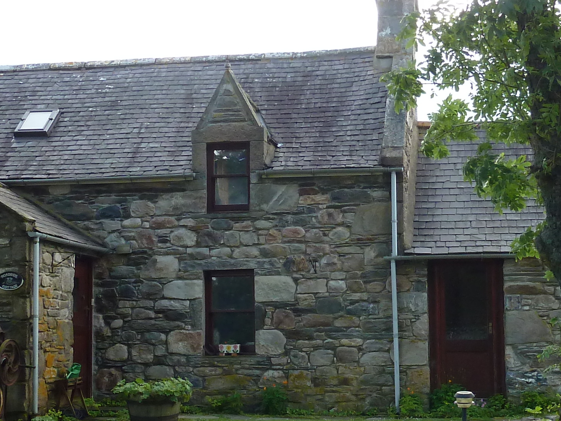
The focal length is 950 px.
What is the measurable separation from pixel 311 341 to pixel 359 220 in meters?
2.46

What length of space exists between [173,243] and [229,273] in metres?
1.23

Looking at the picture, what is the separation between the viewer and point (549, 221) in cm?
1019

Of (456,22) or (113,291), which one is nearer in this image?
(456,22)

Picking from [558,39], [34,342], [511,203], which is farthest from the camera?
[34,342]

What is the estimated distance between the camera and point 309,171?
1789 cm

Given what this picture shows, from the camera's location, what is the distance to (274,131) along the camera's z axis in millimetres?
19250

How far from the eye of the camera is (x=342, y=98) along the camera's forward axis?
19.8m

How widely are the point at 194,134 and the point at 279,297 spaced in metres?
3.61

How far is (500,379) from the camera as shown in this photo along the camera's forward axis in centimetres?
1769

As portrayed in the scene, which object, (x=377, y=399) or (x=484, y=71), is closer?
(x=484, y=71)

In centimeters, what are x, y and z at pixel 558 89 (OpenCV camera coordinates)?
(287, -123, 975)

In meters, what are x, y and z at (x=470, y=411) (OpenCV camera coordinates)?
(3.43, 3.62, 16.76)

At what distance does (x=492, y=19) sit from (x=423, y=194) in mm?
10529

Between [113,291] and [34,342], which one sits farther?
[113,291]

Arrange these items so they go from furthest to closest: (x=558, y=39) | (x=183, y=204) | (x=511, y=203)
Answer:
(x=183, y=204) → (x=511, y=203) → (x=558, y=39)

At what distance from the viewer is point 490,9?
29.8 ft

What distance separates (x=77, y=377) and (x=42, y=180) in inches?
159

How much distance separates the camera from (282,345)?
17.8 m

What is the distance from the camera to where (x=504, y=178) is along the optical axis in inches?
413

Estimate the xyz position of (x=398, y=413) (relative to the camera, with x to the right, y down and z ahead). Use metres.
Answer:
(2.16, 3.70, 16.99)

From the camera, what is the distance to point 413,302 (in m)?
17.6

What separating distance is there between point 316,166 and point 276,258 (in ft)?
6.21
